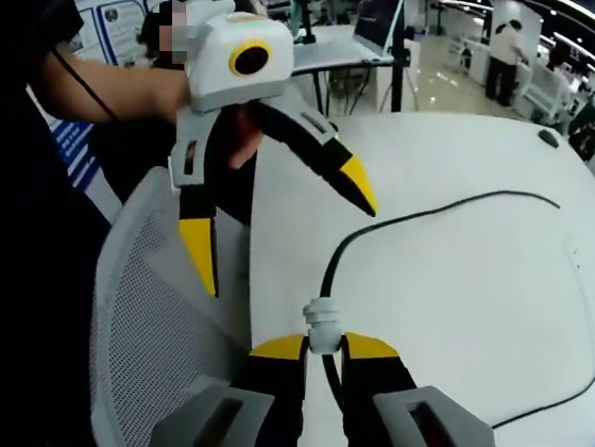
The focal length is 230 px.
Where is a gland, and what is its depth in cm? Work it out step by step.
Location: (324, 325)
Edge pixels: (308, 329), (340, 323)
Size in pixels = √((340 - 308)² + (329 - 323)²) = 33 px
True size ≈ 1.7 cm
Depth = focal length × true size / size in pixels = 230 × 1.7 / 33 = 11.8 cm
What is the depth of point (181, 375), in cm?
18.8
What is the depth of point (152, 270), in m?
0.206
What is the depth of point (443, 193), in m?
0.334
